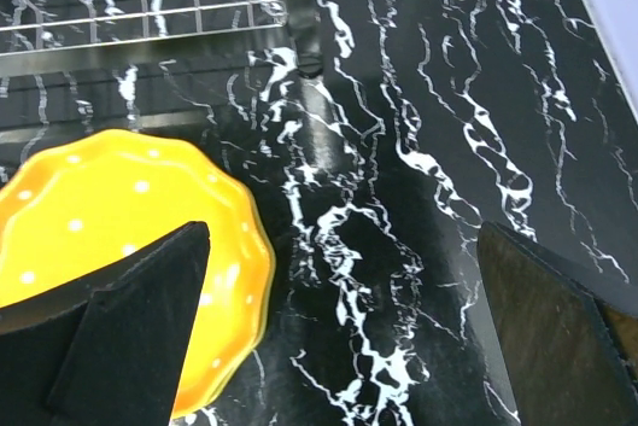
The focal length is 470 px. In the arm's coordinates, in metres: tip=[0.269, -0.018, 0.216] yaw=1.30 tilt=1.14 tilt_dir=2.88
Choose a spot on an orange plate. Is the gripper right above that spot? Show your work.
Orange plate: pixel (94, 198)
Where the gripper would land: (349, 274)
Gap right in the image: about -0.176 m
Gap up in the image: about 0.050 m
Image right, in the arm's axes = (cos(yaw), sin(yaw)) = (cos(1.30), sin(1.30)) = (0.267, 0.964)
Image up, in the arm's axes = (-sin(yaw), cos(yaw)) = (-0.964, 0.267)
Move = gap right * image right + gap up * image up = -0.176 * (0.267, 0.964) + 0.050 * (-0.964, 0.267) = (-0.095, -0.156) m
Goal = tip + move = (0.269, -0.018) + (-0.095, -0.156) = (0.174, -0.174) m
Length of the move = sqrt((-0.095)^2 + (-0.156)^2) = 0.183 m
Lined up (within 0.02 m)? 0.183 >= 0.02, so no
